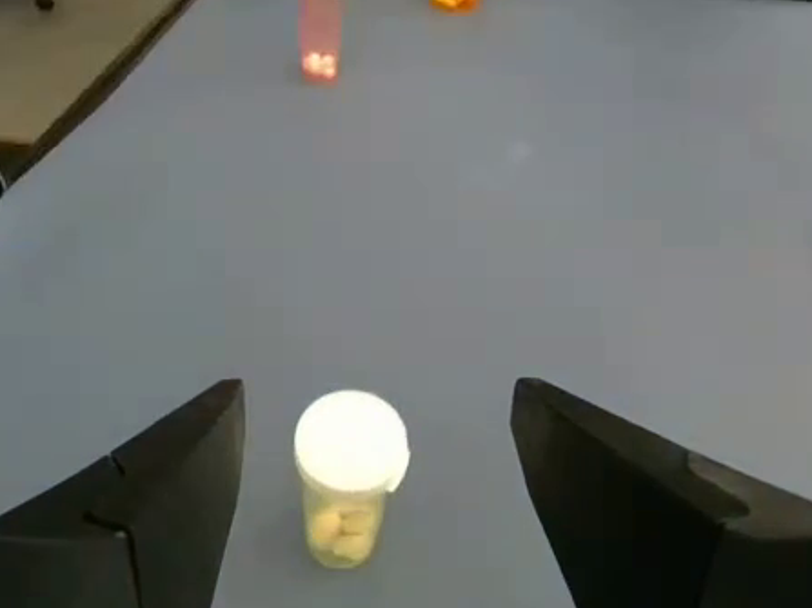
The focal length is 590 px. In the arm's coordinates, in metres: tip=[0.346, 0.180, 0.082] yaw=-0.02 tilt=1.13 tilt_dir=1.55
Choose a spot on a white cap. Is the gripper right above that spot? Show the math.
White cap: pixel (351, 467)
Spot straight below the gripper: (385, 493)
Offset right in the picture ≈ -0.008 m
Offset up in the picture ≈ 0.005 m
Picture right, in the arm's axes = (cos(yaw), sin(yaw)) = (cos(-0.02), sin(-0.02)) = (1.000, -0.020)
Picture up, in the arm's axes = (-sin(yaw), cos(yaw)) = (0.020, 1.000)
Move = offset right * picture right + offset up * picture up = -0.008 * (1.000, -0.020) + 0.005 * (0.020, 1.000) = (-0.008, 0.005) m
Target = tip + move = (0.346, 0.180) + (-0.008, 0.005) = (0.338, 0.185) m
Distance to move = sqrt((-0.008)^2 + 0.005^2) = 0.009 m
Lined up (within 0.02 m)? 0.009 < 0.02, so yes
